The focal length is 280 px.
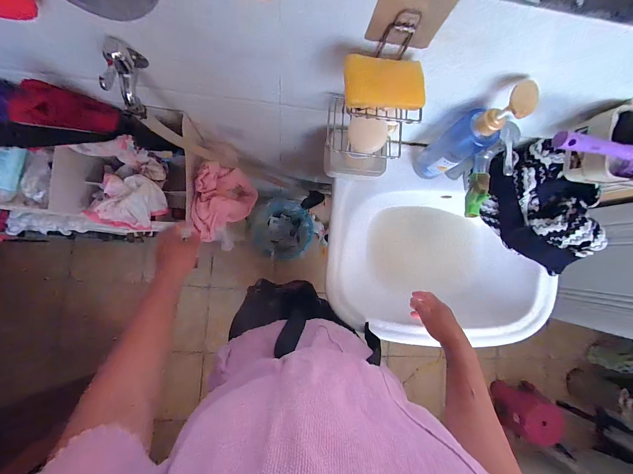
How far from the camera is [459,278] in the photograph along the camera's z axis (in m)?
0.736

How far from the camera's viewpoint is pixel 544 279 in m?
0.667

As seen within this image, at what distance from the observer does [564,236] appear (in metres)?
0.612

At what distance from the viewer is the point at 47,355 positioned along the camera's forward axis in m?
1.384

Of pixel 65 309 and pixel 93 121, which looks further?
pixel 65 309

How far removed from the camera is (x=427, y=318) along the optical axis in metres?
0.539

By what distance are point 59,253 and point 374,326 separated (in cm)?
152.5

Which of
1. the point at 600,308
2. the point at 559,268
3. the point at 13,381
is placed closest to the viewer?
the point at 559,268

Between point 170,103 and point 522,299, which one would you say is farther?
point 522,299

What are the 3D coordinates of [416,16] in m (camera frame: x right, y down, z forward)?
(0.110, -0.240, 0.301)

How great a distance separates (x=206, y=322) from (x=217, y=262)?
0.294 m

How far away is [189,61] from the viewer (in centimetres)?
46.7

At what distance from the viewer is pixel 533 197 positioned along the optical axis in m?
0.644

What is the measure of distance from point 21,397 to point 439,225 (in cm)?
201.8

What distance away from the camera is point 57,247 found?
1307 mm

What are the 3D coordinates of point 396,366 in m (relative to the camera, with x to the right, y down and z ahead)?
(0.418, 0.677, 1.436)

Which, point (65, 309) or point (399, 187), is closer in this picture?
point (399, 187)

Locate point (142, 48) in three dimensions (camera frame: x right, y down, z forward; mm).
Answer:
(-268, -290, 425)

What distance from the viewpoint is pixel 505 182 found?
0.609 m

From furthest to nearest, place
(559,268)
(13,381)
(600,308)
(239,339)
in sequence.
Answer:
(13,381) → (600,308) → (559,268) → (239,339)

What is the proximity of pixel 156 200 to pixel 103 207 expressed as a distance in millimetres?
100

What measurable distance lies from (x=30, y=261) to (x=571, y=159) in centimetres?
194.3

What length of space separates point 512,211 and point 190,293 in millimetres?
1291
